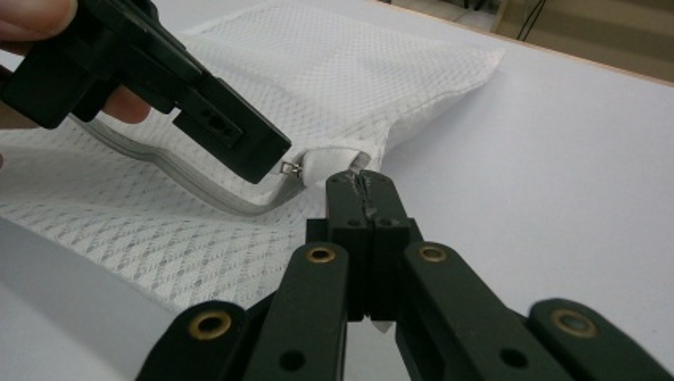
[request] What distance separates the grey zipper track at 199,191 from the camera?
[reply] 18.7 cm
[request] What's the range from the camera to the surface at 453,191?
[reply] 20.8 cm
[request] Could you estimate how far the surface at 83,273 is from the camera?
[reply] 15.1 cm
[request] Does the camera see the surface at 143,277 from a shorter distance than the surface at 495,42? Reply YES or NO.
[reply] YES
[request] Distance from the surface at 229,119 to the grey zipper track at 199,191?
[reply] 7.2 cm
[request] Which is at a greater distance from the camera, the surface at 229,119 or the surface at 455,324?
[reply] The surface at 229,119
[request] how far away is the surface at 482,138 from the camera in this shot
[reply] 25.3 cm
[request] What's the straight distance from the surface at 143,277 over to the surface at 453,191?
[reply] 16.7 cm
